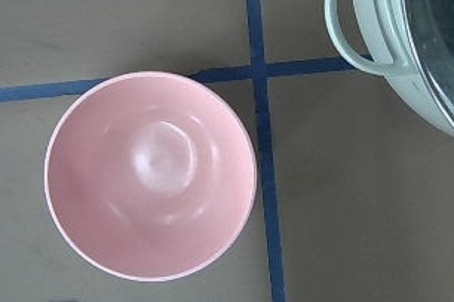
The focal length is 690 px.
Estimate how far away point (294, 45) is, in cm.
48.0
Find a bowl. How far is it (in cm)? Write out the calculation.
Position in the image: (150, 175)
Edge pixels: (45, 176), (255, 176)
Size in the image = 255 - 45 = 210 px
Physical size ~ 13.3 cm
Distance = focal length * physical size / size in the image = 690 * 13.3 / 210 = 43.7 cm
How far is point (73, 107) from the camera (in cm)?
42.8
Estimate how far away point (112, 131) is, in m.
0.470
